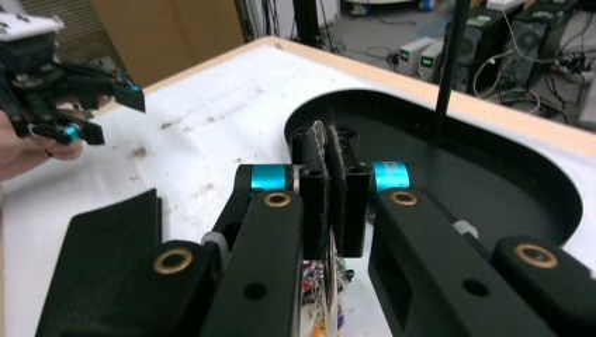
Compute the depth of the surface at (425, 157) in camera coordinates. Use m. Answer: 0.334
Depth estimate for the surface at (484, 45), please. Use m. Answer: 1.329
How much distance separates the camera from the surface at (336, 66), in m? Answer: 0.561
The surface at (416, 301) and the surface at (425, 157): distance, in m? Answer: 0.303
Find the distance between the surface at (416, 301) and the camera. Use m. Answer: 0.057
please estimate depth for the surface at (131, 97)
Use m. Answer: 0.350
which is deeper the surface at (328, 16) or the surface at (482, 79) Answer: surface at (328, 16)
